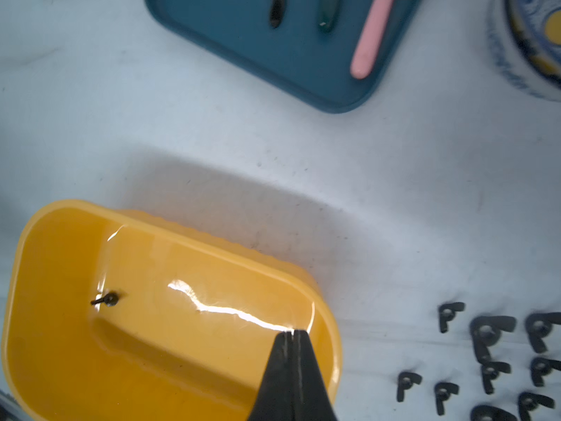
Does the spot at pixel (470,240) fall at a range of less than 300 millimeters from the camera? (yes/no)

Yes.

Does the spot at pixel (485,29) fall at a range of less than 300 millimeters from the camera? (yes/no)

Yes.

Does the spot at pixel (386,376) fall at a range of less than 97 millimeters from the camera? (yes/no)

No.

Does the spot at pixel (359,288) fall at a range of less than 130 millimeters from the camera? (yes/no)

No.

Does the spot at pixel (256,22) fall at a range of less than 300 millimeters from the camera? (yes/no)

Yes.

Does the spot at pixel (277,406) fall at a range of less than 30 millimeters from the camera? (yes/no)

No.

